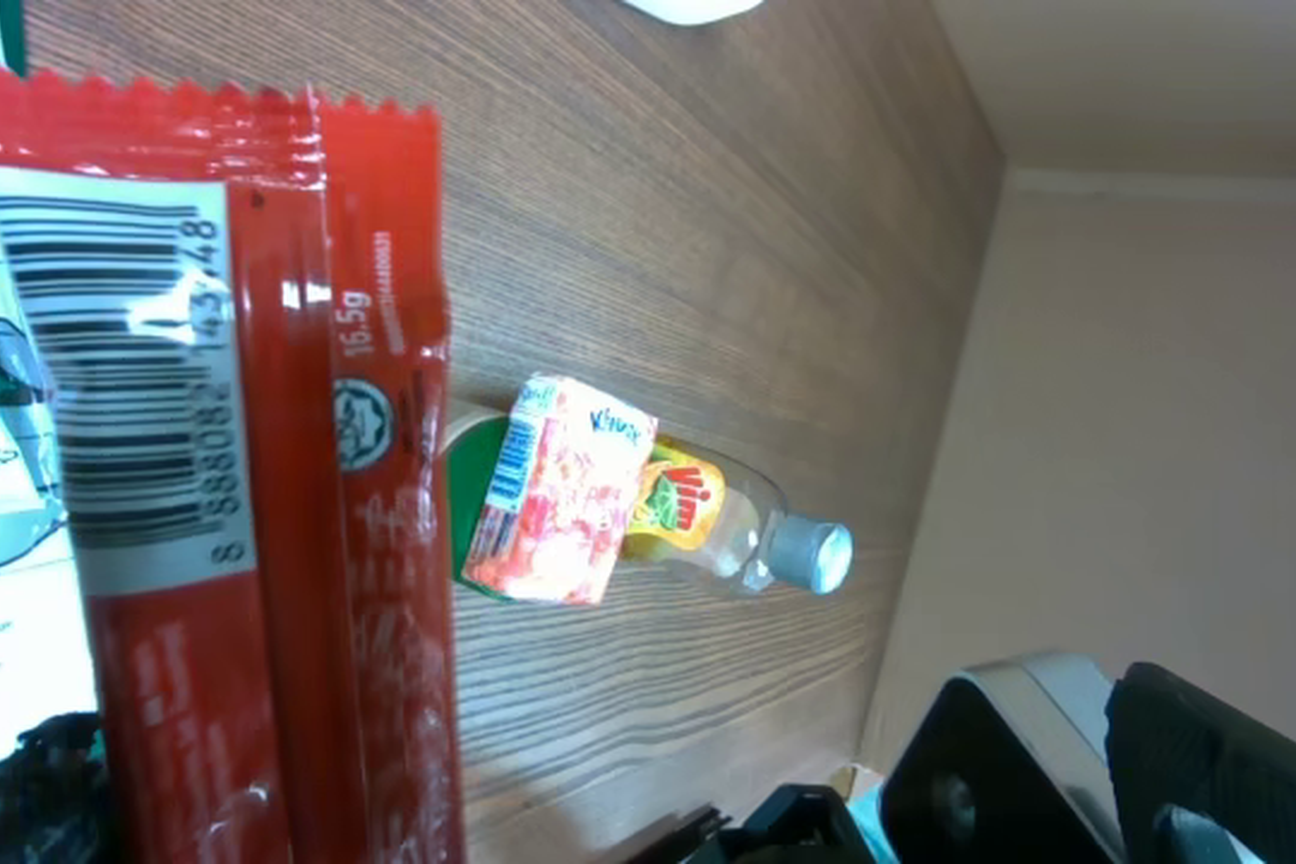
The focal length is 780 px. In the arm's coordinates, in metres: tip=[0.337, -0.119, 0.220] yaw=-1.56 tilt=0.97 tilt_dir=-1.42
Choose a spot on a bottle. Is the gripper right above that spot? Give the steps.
Bottle: pixel (718, 529)
Where the gripper would land: (34, 386)
Gap right in the image ≈ 0.195 m
Gap up in the image ≈ -0.093 m
Image right, in the arm's axes = (cos(yaw), sin(yaw)) = (cos(-1.56), sin(-1.56)) = (0.011, -1.000)
Image up, in the arm's axes = (-sin(yaw), cos(yaw)) = (1.000, 0.011)
Move = gap right · image right + gap up · image up = 0.195 · (0.011, -1.000) + (-0.093) · (1.000, 0.011) = (-0.091, -0.196) m
New position = tip + move = (0.337, -0.119) + (-0.091, -0.196) = (0.246, -0.315) m
Distance to move = √((-0.091)² + (-0.196)²) = 0.216 m
Lined up (within 0.02 m)? 0.216 ≥ 0.02, so no
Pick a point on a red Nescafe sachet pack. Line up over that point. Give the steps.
Red Nescafe sachet pack: pixel (217, 217)
Where the gripper would land: (34, 386)
Gap right in the image ≈ -0.032 m, after correcting for the viewing angle (in raw pixels, the point is right of the landing spot)
Gap up in the image ≈ 0.059 m
Image right, in the arm's axes = (cos(yaw), sin(yaw)) = (cos(-1.56), sin(-1.56)) = (0.011, -1.000)
Image up, in the arm's axes = (-sin(yaw), cos(yaw)) = (1.000, 0.011)
Move = gap right · image right + gap up · image up = -0.032 · (0.011, -1.000) + 0.059 · (1.000, 0.011) = (0.059, 0.033) m
New position = tip + move = (0.337, -0.119) + (0.059, 0.033) = (0.396, -0.086) m
Distance to move = √(0.059² + 0.033²) = 0.068 m
Already lined up (within 0.02 m)? 0.068 ≥ 0.02, so no
